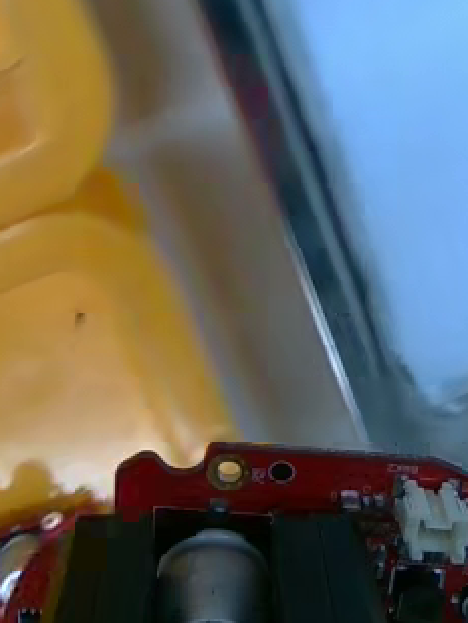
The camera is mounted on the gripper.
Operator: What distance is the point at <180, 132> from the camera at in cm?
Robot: 23.7
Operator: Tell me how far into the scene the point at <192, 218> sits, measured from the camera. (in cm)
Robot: 25.3
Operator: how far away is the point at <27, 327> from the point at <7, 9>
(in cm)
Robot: 13.1
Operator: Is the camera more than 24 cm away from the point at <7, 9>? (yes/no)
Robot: no
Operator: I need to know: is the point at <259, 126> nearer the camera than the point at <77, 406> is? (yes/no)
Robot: yes
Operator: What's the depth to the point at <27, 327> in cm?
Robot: 26.1
